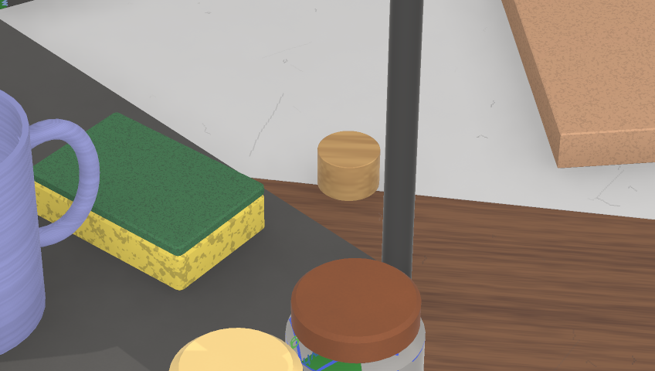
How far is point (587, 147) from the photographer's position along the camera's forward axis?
3.729 feet

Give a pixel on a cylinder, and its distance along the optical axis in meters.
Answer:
(348, 165), 1.106 meters

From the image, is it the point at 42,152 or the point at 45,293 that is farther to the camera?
the point at 42,152

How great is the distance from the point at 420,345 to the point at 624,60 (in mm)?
353

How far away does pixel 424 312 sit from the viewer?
1047 millimetres

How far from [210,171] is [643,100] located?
10.08 inches

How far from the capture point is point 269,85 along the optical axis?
120.5 centimetres

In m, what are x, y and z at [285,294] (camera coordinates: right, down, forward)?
(-0.021, 0.054, 1.032)

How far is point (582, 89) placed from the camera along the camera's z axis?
1.16m

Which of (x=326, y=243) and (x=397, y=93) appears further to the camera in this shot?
(x=326, y=243)

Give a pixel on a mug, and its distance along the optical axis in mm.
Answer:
(22, 215), 967 mm

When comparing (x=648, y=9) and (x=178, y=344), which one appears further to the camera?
(x=648, y=9)

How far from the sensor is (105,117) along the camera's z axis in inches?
45.30

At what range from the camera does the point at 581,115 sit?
1.14 meters

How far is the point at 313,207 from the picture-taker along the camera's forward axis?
111.5 cm

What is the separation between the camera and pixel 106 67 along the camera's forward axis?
1218mm

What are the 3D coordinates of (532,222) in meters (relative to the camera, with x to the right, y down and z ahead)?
(0.109, 0.020, 1.106)

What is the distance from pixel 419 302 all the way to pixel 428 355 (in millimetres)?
142

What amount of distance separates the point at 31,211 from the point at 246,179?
12.9cm
